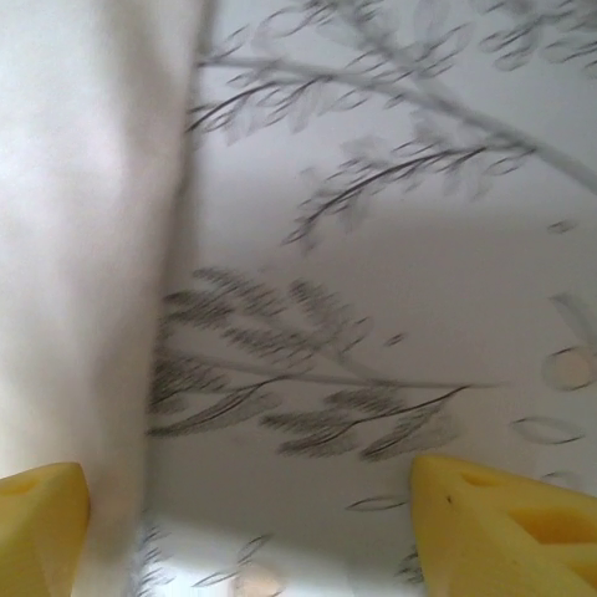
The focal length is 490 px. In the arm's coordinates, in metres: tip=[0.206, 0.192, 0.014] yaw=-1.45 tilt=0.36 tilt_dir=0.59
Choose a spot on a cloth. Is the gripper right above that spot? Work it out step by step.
Cloth: pixel (10, 148)
Spot straight below the gripper: (248, 475)
Error right in the picture ≈ -0.046 m
Error up in the picture ≈ 0.064 m
Picture right, in the arm's axes = (cos(yaw), sin(yaw)) = (cos(-1.45), sin(-1.45)) = (0.121, -0.993)
Picture up, in the arm's axes = (-sin(yaw), cos(yaw)) = (0.993, 0.121)
Move = error right * picture right + error up * picture up = -0.046 * (0.121, -0.993) + 0.064 * (0.993, 0.121) = (0.058, 0.053) m
Goal = tip + move = (0.206, 0.192) + (0.058, 0.053) = (0.264, 0.245) m
Length of the move = sqrt(0.058^2 + 0.053^2) = 0.079 m
Lined up (within 0.02 m)? 0.079 >= 0.02, so no
